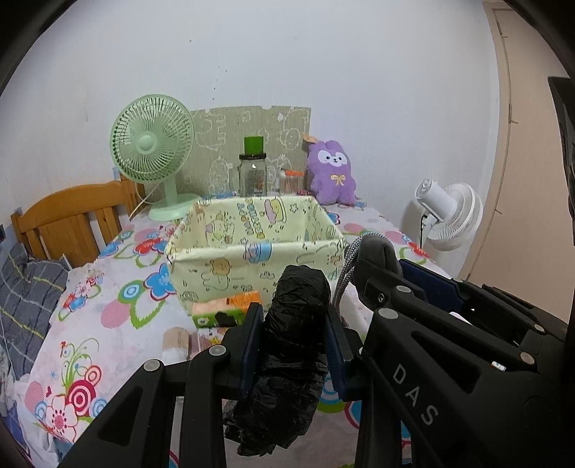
The distance from the camera to the spot at pixel [369, 139] is 663 mm.
The distance from the camera to the spot at pixel [246, 352] comes out to 72 mm.
In the real scene, the spot at pixel [311, 400] and the spot at pixel [385, 97] are separated by 847 mm, point to point.
